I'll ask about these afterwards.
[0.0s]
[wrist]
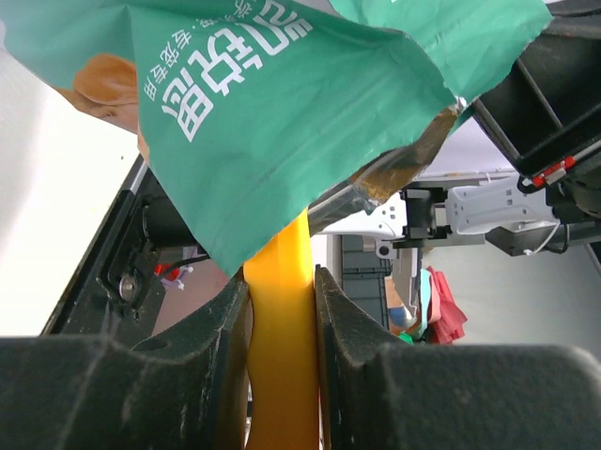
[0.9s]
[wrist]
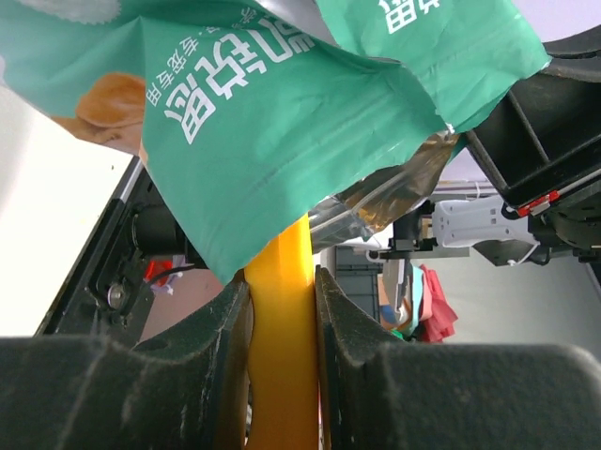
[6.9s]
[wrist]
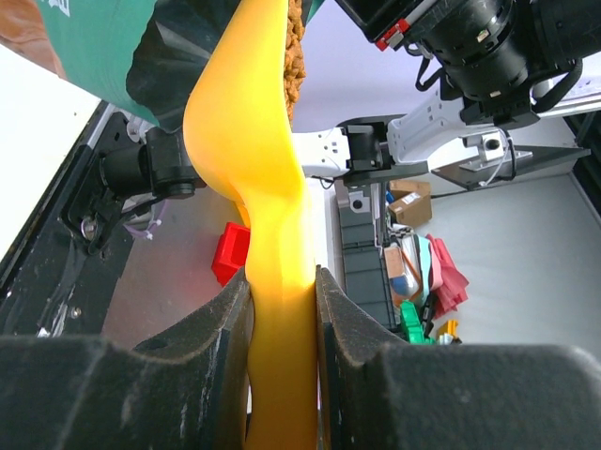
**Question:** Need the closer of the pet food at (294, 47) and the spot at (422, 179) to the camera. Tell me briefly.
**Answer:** Going with the pet food at (294, 47).

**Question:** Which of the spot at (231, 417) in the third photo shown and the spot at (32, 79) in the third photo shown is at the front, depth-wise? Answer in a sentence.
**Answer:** The spot at (231, 417) in the third photo shown is nearer.

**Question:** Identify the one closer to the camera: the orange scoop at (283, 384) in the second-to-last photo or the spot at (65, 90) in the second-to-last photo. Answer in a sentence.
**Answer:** That's the orange scoop at (283, 384) in the second-to-last photo.

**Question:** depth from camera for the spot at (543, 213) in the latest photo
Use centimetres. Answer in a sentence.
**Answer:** It's 292.9 centimetres away.

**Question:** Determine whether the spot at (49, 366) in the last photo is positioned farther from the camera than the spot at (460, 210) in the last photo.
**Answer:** no

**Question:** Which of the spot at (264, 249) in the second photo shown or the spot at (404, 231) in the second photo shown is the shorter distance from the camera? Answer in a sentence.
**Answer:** The closer one is the spot at (264, 249) in the second photo shown.

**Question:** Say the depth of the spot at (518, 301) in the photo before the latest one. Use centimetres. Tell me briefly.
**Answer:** Roughly 276.4 centimetres from the viewpoint.

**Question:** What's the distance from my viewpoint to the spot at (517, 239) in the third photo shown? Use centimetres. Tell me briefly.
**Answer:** Roughly 285.6 centimetres.

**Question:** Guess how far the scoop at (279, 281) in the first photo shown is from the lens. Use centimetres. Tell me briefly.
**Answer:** About 12.2 centimetres.

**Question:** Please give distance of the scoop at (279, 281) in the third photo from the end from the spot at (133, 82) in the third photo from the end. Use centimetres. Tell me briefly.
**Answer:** Just about 10.3 centimetres.

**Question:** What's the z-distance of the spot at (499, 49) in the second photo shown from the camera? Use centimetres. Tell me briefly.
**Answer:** 12.2 centimetres or so.

